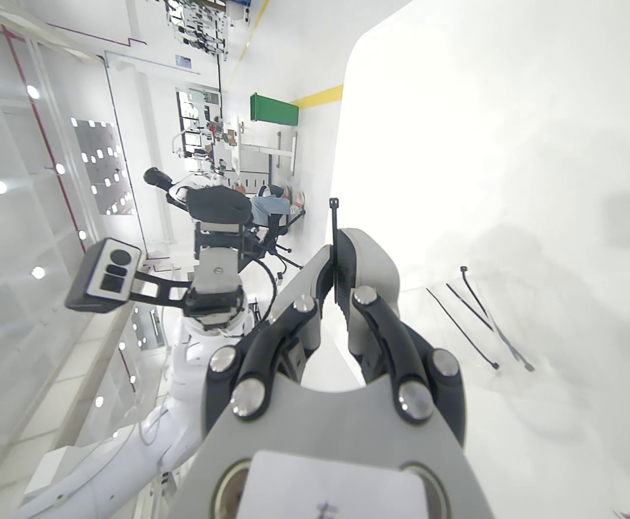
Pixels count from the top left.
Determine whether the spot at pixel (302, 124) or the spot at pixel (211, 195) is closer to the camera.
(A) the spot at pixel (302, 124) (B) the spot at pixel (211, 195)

B

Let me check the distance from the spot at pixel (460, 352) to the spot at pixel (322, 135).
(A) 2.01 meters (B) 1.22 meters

A

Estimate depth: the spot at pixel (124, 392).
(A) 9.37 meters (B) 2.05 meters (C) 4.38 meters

C

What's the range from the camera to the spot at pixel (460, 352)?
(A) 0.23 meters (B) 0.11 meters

A

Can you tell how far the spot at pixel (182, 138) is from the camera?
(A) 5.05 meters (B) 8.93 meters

A

